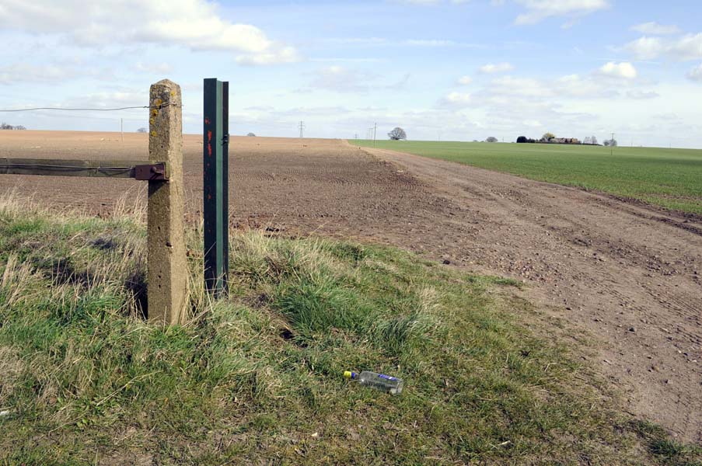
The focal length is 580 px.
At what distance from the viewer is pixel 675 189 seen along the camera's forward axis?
2353 cm

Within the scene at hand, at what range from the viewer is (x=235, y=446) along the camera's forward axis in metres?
3.39

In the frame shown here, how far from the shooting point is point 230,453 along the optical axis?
3.32 m

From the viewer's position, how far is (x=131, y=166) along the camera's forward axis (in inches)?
180

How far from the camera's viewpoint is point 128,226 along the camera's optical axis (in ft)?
24.3

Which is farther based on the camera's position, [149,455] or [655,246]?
[655,246]

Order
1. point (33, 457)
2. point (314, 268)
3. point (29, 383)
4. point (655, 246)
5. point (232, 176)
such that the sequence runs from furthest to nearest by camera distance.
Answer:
1. point (232, 176)
2. point (655, 246)
3. point (314, 268)
4. point (29, 383)
5. point (33, 457)

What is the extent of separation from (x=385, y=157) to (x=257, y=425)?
4862cm

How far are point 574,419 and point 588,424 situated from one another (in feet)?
0.31

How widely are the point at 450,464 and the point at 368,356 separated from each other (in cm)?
139

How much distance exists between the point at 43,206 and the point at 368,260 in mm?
7666

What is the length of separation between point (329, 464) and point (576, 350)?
2.91 m

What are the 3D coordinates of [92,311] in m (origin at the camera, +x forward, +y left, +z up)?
(4.51, 2.00, -0.61)

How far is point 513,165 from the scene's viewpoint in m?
43.5

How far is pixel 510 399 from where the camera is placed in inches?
164

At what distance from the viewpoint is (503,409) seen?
13.2 ft

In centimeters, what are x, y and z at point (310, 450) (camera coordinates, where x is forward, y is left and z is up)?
(342, 24, -128)

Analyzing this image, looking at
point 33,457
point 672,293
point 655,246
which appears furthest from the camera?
point 655,246

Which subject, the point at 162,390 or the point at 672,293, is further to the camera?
the point at 672,293

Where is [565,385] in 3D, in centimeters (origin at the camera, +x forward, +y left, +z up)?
(450, -166, -118)

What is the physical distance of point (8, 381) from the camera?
3.64 metres

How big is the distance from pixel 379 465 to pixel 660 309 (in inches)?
189

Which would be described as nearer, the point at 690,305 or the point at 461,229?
the point at 690,305
